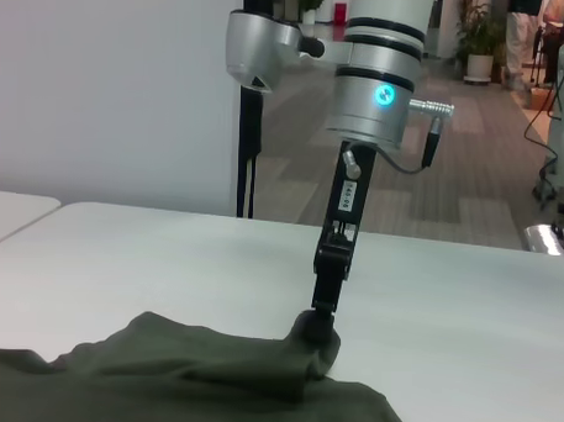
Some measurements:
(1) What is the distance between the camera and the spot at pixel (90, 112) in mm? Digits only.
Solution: 909
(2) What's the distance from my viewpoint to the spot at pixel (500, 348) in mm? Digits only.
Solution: 593
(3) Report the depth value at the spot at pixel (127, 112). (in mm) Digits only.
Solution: 902
